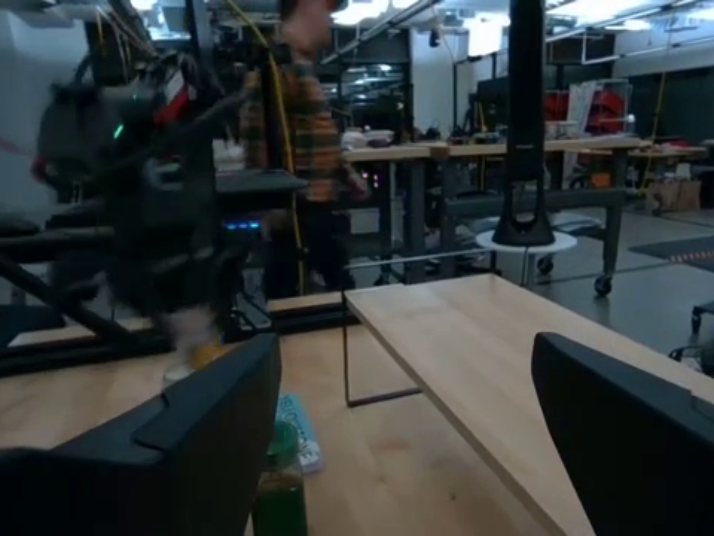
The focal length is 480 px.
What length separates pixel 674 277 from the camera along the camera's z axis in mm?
3293

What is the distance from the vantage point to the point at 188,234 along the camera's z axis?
435 mm

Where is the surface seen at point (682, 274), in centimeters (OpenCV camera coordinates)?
(227.5, 4.7, 335.4)

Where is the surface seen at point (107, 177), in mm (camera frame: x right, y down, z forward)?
(-208, -75, 405)

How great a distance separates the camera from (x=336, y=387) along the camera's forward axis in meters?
0.65

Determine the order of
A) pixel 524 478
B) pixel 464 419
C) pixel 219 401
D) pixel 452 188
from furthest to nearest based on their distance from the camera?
pixel 452 188, pixel 464 419, pixel 524 478, pixel 219 401

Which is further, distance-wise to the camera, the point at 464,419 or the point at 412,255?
the point at 412,255

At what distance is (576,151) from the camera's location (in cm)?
274.1

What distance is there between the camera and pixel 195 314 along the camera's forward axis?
442 millimetres

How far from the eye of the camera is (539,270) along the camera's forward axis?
3.52 m

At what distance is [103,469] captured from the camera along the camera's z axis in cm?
4.6

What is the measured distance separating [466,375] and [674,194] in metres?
6.20

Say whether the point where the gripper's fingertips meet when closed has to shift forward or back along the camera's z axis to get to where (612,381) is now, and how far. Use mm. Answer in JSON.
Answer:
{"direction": "back", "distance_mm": 30}

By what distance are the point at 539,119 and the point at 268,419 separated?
6.263ft

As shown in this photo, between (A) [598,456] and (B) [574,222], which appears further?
(B) [574,222]

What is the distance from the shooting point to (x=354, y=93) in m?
5.05

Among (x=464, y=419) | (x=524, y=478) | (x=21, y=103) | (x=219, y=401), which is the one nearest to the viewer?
(x=219, y=401)

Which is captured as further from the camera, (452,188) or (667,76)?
(667,76)

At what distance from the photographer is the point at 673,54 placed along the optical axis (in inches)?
198.95

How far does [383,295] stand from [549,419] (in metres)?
0.46

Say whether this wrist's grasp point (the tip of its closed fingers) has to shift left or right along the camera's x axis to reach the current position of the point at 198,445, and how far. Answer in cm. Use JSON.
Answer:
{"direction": "left", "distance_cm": 3.3}

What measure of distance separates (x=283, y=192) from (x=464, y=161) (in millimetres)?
1756

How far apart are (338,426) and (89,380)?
1.260ft

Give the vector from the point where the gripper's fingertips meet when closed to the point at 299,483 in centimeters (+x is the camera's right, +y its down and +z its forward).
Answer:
(-5.5, 14.7, 26.3)

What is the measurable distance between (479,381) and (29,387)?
0.64m

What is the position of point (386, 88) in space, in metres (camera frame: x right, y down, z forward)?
(0.303, -1.873, 5.073)

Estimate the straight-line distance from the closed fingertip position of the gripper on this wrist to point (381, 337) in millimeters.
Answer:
348
